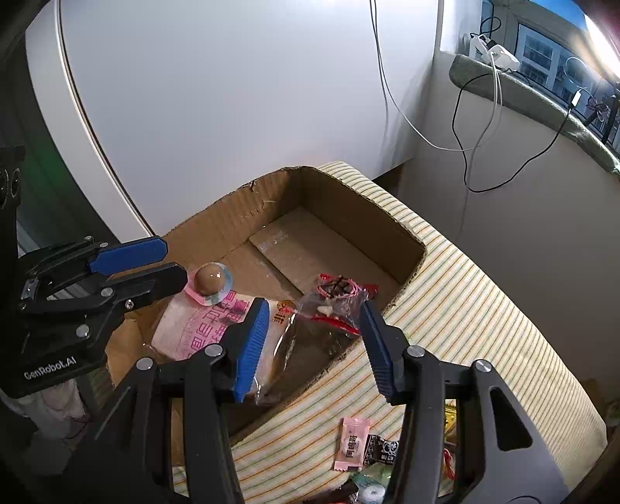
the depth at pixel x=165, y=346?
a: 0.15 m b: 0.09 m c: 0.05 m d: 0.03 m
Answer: a
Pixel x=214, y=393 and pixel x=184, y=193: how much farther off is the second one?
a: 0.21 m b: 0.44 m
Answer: a
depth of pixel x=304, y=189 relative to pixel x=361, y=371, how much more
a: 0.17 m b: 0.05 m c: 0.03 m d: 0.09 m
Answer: d
